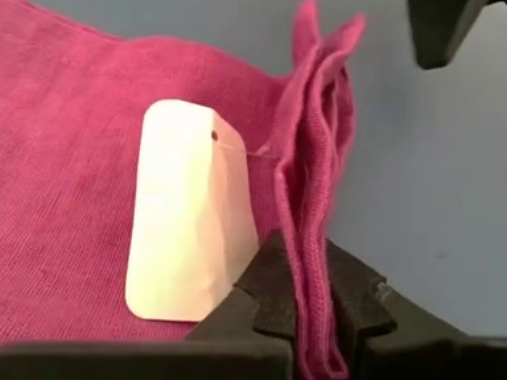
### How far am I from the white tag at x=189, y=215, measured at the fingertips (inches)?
1.1 in

